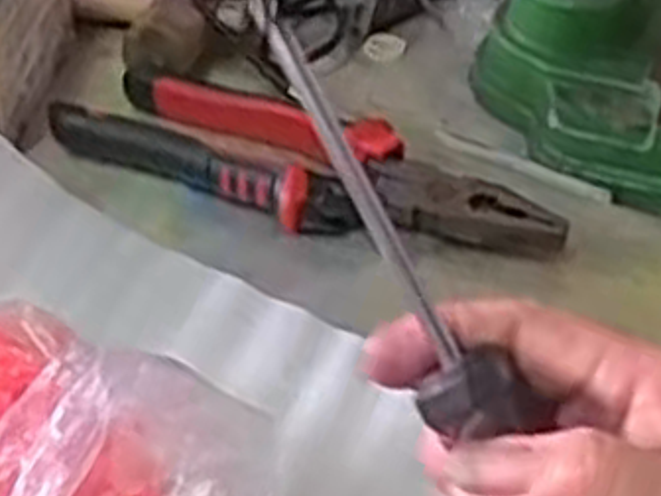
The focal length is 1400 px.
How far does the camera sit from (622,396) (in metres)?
0.32

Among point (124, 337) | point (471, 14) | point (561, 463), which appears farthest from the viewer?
point (471, 14)

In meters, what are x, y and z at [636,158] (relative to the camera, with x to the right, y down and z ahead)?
(0.133, -0.039, 0.615)

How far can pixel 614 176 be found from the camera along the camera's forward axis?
619 millimetres

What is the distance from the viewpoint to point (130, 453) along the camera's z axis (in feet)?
1.25

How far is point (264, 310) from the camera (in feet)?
1.78

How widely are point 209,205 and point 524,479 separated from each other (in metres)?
0.31

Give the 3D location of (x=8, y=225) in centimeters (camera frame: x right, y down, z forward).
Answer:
(-13.0, -0.9, 56.3)

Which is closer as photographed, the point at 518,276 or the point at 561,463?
the point at 561,463

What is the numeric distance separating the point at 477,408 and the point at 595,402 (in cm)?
2.7

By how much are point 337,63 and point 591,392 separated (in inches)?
16.67

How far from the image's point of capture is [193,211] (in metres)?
0.59

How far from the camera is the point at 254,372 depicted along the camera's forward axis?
52.6cm

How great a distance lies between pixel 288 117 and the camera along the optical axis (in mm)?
615

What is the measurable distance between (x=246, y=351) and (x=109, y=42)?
22.6cm

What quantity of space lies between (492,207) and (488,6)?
0.18 m

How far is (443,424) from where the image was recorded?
1.056 ft

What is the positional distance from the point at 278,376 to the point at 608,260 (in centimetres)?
14.7

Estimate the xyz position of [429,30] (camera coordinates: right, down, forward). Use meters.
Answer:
(0.051, -0.113, 0.736)

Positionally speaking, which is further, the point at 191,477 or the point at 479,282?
the point at 479,282

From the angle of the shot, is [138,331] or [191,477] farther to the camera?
[138,331]

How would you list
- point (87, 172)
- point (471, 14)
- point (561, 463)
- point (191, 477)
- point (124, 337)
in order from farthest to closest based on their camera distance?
point (471, 14) > point (87, 172) > point (124, 337) > point (191, 477) > point (561, 463)

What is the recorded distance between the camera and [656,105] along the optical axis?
24.95 inches
